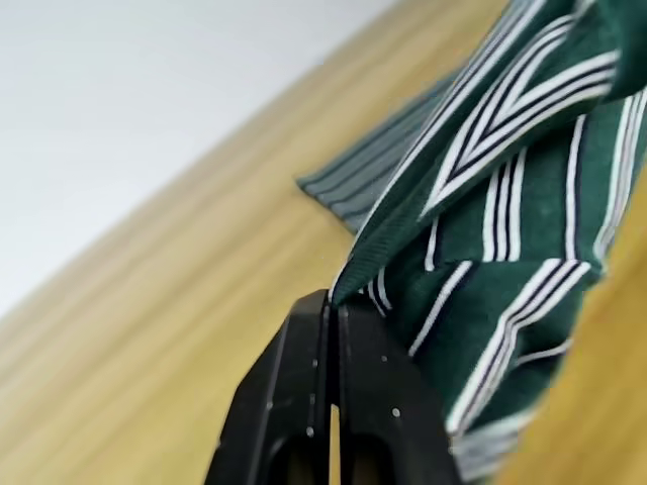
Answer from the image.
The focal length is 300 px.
Along the viewing direction, how far away is the striped cloth near (506, 243) (cm)?
=> 8.9 cm.
The surface at (453, 109) — depth (cm)?
=> 8.1 cm.
Measure how far the surface at (453, 109) and the striped cloth near (506, 243) are from each other. (in cm)
=> 4.0 cm.
At what distance from the camera does the surface at (516, 96) appear (cm)?
=> 7.4 cm.
is the camera less than 12 cm away from the surface at (305, 387)
=> Yes.
From the camera, how far is the surface at (417, 347) (cm)?
=> 9.2 cm.
How far back from the lens is the surface at (613, 18) (cm)?
=> 6.6 cm.
